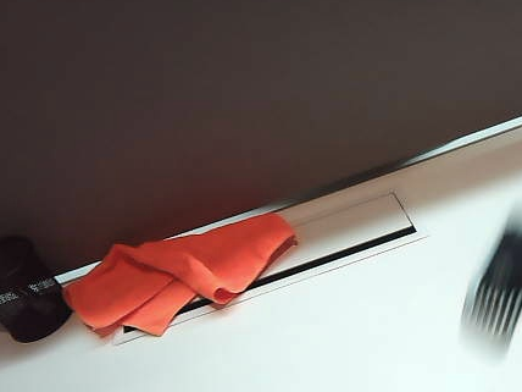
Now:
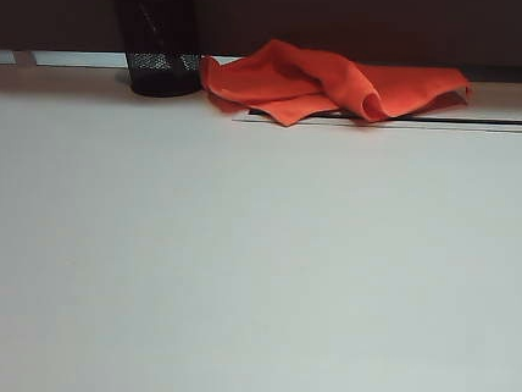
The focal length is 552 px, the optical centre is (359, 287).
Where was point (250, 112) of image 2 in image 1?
[125, 330]
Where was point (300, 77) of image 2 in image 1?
[152, 270]
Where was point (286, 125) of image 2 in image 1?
[159, 334]
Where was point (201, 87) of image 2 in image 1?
[72, 311]
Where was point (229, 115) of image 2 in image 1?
[108, 339]
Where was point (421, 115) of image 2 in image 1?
[264, 274]
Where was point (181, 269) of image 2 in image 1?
out of view
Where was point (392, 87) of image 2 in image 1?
[232, 256]
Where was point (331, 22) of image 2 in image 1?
[158, 214]
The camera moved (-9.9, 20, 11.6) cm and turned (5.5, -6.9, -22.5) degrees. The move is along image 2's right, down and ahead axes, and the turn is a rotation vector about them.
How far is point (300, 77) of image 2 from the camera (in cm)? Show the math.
In image 1: (152, 270)
Lens distortion: small
Without the rotation = (152, 270) rotated by (-5.5, 6.9, 22.5) degrees = (235, 259)
Disparity in y = 259 - 77 = 182 px
Pixels from centre = 259 - 287 = -28 px
Depth = (focal length × move down - pixels from centre × move ahead) / disparity = (552 × 20 - (-28) × 11.6) / 182 = (11040 - (-324.8)) / 182 = 11364.8 / 182 = 62.4 cm
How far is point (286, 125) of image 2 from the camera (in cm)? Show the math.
In image 1: (159, 334)
Lens distortion: small
Without the rotation = (159, 334) rotated by (-5.5, 6.9, 22.5) degrees = (216, 318)
Disparity in y = 318 - 125 = 193 px
Pixels from centre = 318 - 287 = 31 px
Depth = (focal length × move down - pixels from centre × move ahead) / disparity = (552 × 20 - 31 × 11.6) / 193 = (11040 - 359.6) / 193 = 10680.4 / 193 = 55.3 cm
